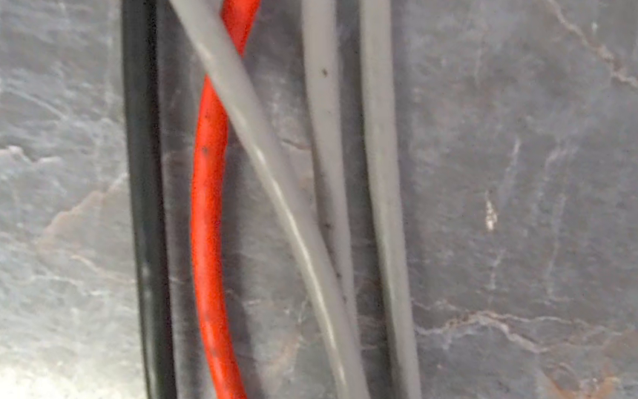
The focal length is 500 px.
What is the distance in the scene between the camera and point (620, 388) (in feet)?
0.36

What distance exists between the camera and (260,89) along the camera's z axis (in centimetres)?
10.5

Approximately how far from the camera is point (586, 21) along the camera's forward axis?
0.337 feet

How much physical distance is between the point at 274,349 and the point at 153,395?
0.03 metres

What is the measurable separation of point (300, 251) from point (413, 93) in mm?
39

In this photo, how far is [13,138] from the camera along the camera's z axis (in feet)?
0.35

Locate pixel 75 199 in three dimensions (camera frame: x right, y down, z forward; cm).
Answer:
(-4.9, 0.1, 10.8)

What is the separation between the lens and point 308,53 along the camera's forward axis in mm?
100

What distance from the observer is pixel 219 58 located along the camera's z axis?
0.301 ft

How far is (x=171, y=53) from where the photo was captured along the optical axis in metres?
0.10

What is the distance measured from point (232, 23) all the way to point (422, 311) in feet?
0.22

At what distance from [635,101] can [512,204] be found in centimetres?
3.2

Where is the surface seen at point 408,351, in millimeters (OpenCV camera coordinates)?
(20, 32, 106)

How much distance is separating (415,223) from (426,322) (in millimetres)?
21

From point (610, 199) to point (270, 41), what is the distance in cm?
7.9

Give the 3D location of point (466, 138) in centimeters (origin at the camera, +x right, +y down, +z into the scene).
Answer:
(3.1, -1.2, 10.5)

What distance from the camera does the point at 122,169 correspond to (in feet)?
0.35

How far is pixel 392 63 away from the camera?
0.10m
